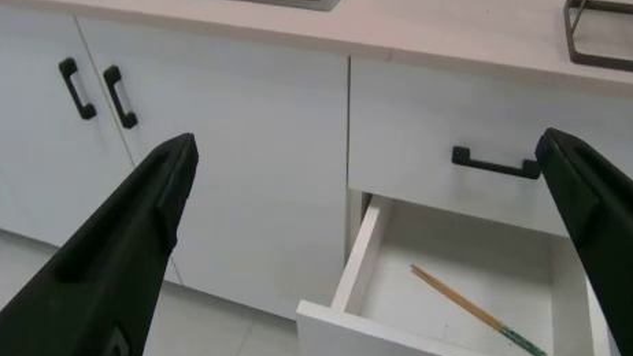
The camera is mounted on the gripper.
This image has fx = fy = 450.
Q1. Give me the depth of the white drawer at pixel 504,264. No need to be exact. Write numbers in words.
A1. Twenty-nine inches.

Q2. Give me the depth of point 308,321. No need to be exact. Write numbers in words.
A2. Twenty inches.

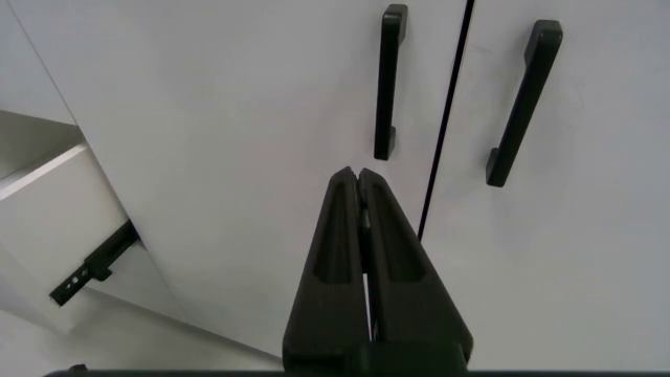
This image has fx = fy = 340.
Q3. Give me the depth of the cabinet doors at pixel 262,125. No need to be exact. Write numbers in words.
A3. Twelve inches.

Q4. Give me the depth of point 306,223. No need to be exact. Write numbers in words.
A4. Fourteen inches.

